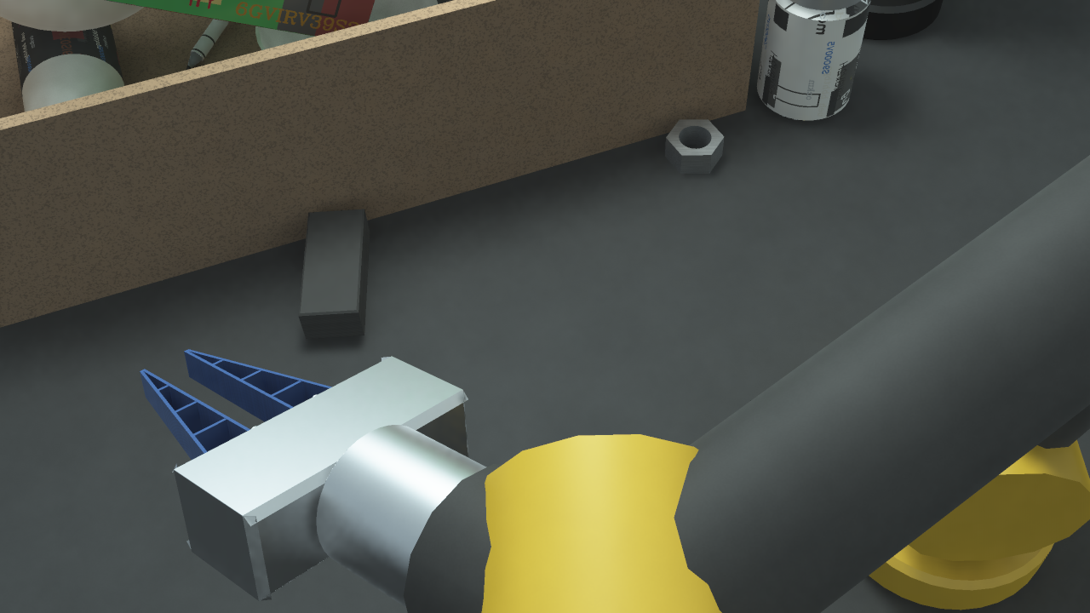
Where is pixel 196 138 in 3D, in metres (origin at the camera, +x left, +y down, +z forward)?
(0.230, -0.111, 0.794)

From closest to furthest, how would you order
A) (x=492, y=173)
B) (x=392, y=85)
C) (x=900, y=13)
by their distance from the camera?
1. (x=392, y=85)
2. (x=492, y=173)
3. (x=900, y=13)

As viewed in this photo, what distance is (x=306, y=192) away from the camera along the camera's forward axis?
2.841ft

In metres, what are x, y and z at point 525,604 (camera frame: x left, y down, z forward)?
(0.006, 0.099, 0.401)

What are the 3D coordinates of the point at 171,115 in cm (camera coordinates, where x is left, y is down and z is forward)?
(23.9, -12.3, 77.3)

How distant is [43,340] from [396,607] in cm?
33.4

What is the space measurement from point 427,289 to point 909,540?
1.623ft

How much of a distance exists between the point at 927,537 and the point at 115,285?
22.72 inches

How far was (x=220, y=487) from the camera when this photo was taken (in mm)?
488

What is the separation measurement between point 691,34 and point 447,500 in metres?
0.528

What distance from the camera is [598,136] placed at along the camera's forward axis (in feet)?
3.048

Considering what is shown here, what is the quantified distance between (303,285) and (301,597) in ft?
0.721

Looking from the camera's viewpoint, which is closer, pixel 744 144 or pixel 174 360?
pixel 174 360

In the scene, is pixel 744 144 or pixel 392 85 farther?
pixel 744 144

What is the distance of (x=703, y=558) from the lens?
0.405 m

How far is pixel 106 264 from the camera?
0.850m

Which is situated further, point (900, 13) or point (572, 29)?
point (900, 13)

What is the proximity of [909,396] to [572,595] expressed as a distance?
5.40 inches

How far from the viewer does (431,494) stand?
1.522ft

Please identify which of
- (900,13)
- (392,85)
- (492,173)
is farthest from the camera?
(900,13)

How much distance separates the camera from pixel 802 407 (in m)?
0.430

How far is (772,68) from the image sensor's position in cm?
92.8

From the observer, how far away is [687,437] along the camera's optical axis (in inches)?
30.86
